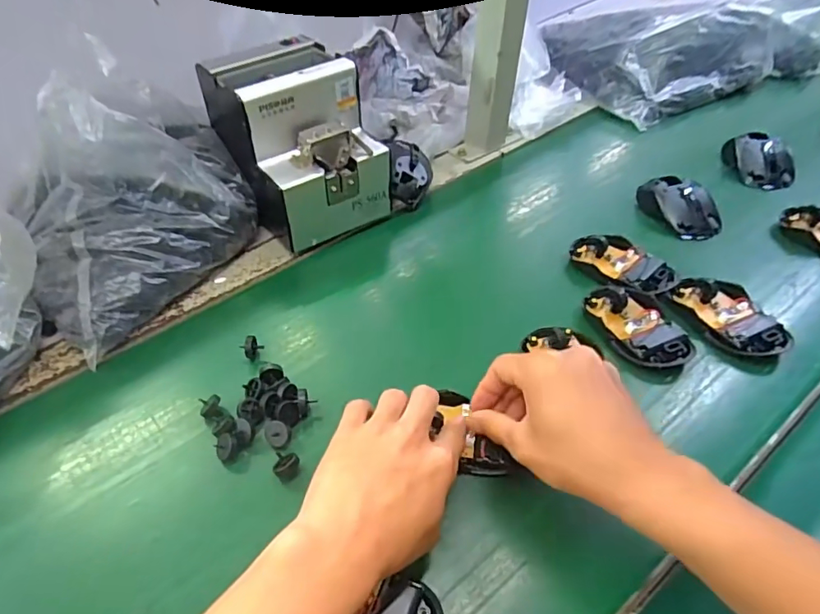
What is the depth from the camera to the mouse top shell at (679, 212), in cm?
53.4
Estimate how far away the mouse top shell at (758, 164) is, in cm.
57.7
